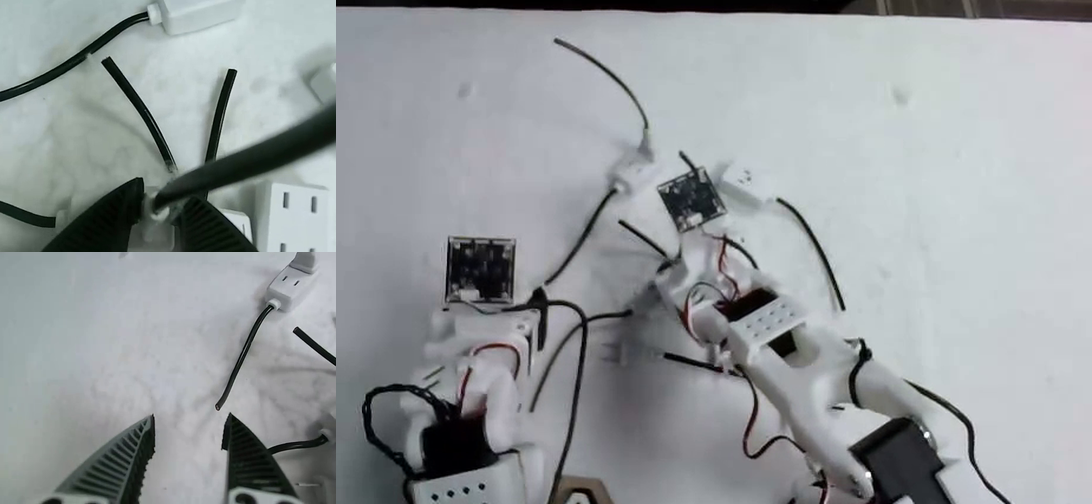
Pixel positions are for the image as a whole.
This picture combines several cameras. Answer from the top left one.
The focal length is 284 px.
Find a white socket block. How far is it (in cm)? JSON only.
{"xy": [290, 235], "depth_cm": 12.5}
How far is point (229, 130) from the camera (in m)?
0.157
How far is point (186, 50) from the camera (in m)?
0.168
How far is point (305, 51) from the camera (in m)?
0.164
